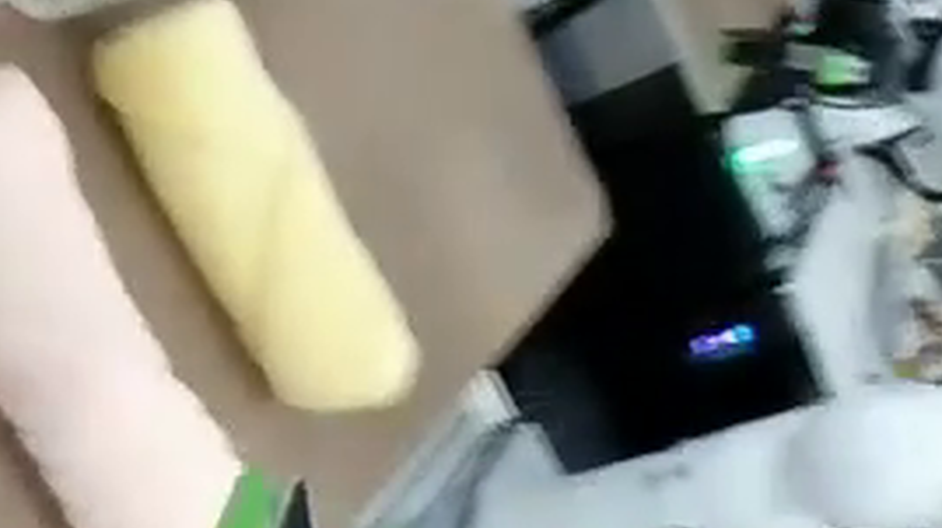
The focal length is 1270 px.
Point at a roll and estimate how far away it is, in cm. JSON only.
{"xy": [222, 145], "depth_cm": 58.3}
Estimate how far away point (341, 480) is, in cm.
66.0
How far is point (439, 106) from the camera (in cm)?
91.8
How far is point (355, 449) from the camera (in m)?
0.681
